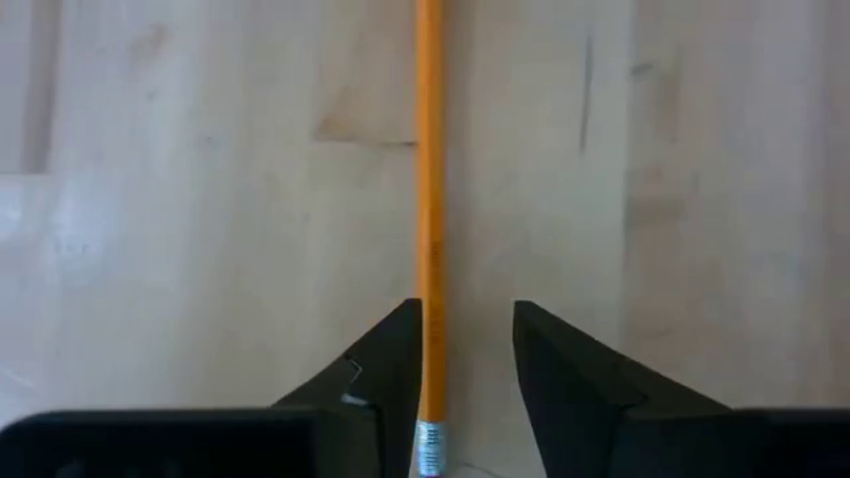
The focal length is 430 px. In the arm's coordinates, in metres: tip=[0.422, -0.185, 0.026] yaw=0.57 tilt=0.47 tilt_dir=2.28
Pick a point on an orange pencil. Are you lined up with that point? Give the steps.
Orange pencil: pixel (430, 199)
Where the gripper would land: (467, 314)
Error right in the image: about -0.010 m
Error up in the image: about 0.034 m
Image right, in the arm's axes = (cos(yaw), sin(yaw)) = (cos(0.57), sin(0.57)) = (0.842, 0.540)
Image up, in the arm's axes = (-sin(yaw), cos(yaw)) = (-0.540, 0.842)
Move = error right * image right + error up * image up = -0.010 * (0.842, 0.540) + 0.034 * (-0.540, 0.842) = (-0.027, 0.023) m
Goal = tip + move = (0.422, -0.185) + (-0.027, 0.023) = (0.395, -0.162) m
Length of the move = sqrt((-0.027)^2 + 0.023^2) = 0.035 m
Lined up (within 0.02 m)? 0.035 >= 0.02, so no
